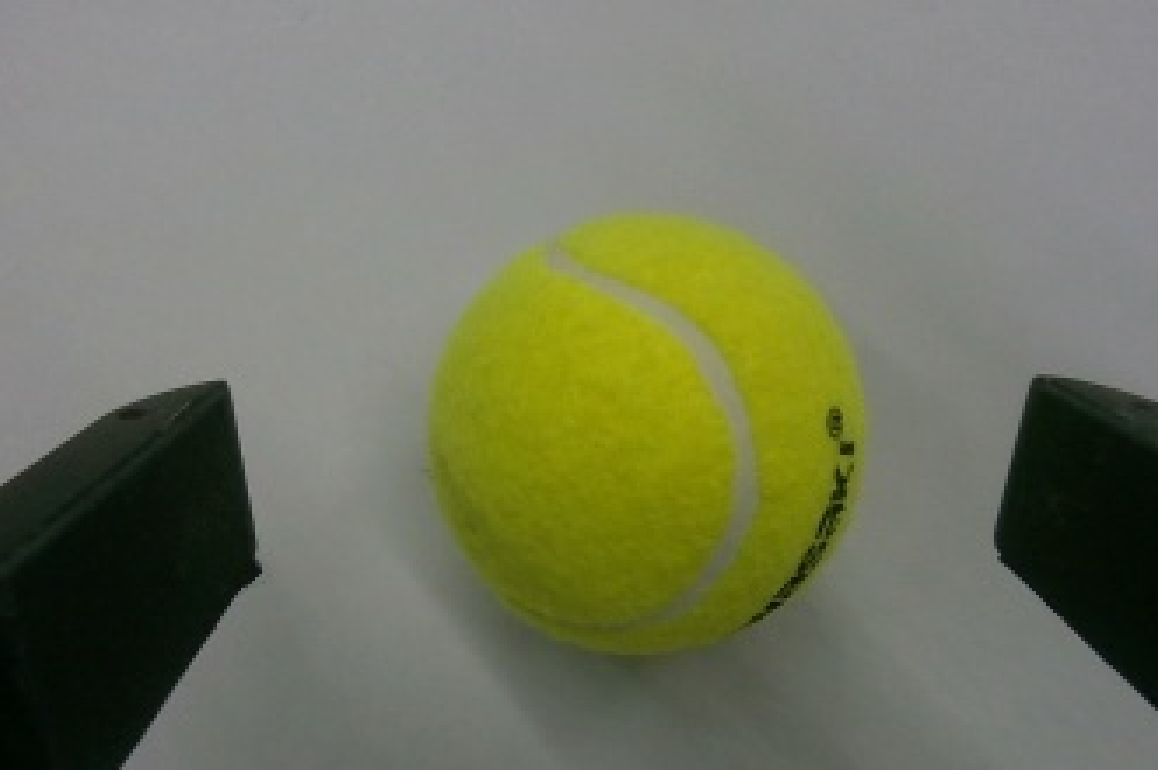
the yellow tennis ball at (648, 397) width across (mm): 60
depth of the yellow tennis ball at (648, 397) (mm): 92
